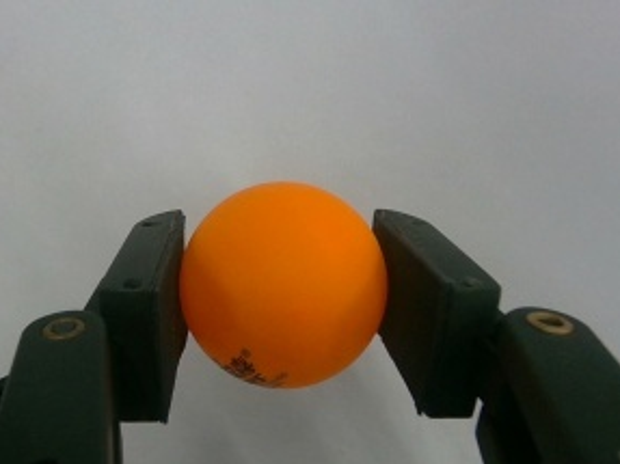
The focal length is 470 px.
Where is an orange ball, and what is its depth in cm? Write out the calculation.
Pixel: (281, 275)
Endpoints: (193, 240), (375, 331)
Size in pixels = √((375 − 193)² + (331 − 240)²) = 203 px
Real size ≈ 4.0 cm
Distance from the camera = focal length × real size ÷ size in pixels = 470 × 4.0 ÷ 203 = 9.3 cm
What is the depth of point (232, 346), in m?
0.09
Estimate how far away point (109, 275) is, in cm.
8.1
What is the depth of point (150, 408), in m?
0.08
